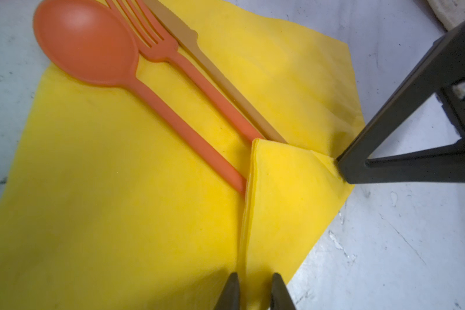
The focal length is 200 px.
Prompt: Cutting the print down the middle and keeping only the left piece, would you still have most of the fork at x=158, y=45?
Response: yes

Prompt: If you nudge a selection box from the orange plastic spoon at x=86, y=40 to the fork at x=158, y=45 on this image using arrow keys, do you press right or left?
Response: right

